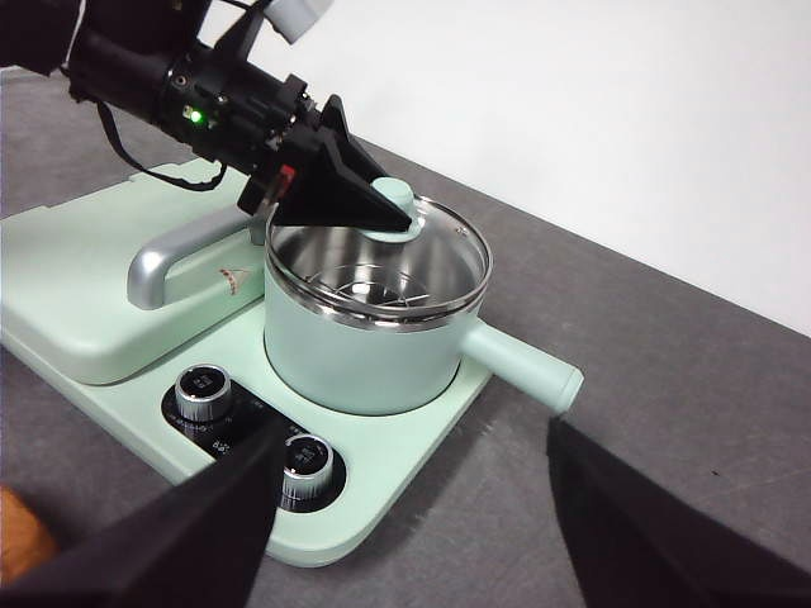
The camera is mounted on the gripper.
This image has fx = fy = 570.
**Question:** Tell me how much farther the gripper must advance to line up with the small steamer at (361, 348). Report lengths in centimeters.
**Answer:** About 21.4 cm along the axis.

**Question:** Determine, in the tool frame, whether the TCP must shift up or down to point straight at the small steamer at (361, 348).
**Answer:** Move the gripper down.

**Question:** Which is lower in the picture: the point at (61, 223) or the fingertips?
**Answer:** In the picture, the fingertips appear lower than the point at (61, 223).

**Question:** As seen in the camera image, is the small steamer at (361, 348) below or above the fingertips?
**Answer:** In the camera image, the small steamer at (361, 348) is above the fingertips.

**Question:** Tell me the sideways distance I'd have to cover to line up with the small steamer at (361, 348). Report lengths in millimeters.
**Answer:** It comes to 34 mm left.

